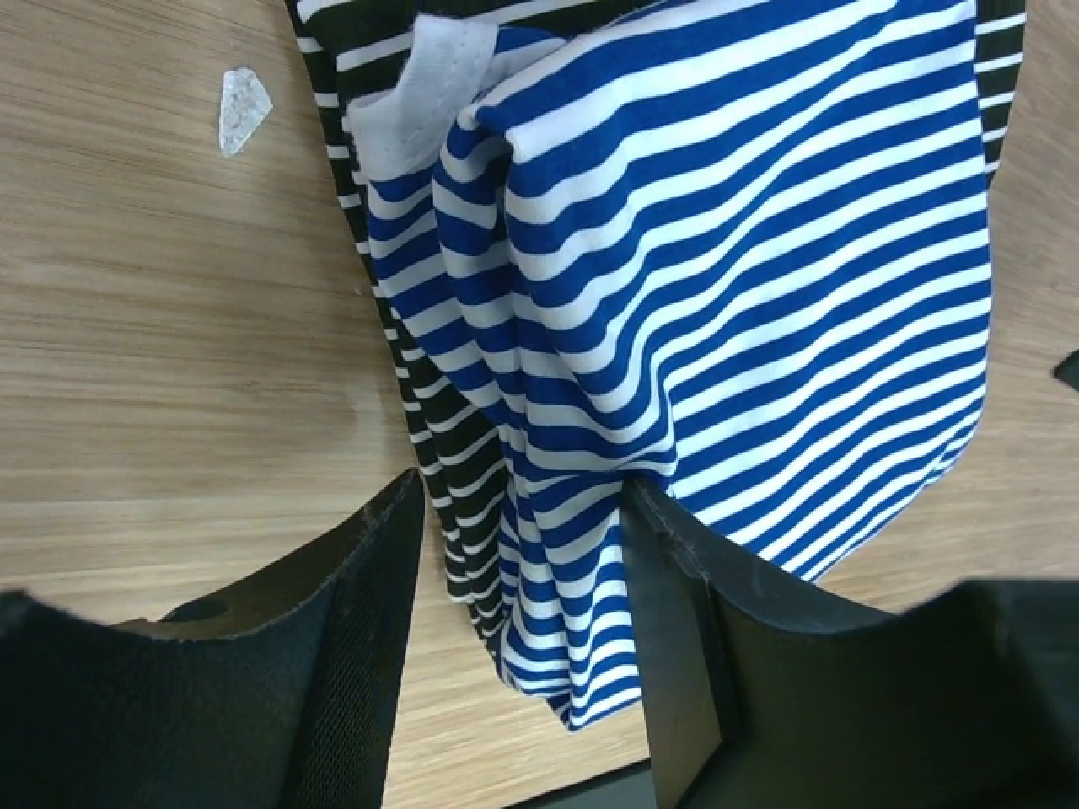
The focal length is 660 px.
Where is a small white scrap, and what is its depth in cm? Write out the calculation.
Pixel: (245, 100)
Edges: (246, 68), (246, 140)
Size in the image = 140 - 68 = 72 px
Actual size ≈ 1.3 cm
Depth = focal length * actual size / size in the image = 660 * 1.3 / 72 = 11.9 cm
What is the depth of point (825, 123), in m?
0.150
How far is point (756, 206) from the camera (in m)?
0.143
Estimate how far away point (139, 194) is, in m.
0.124
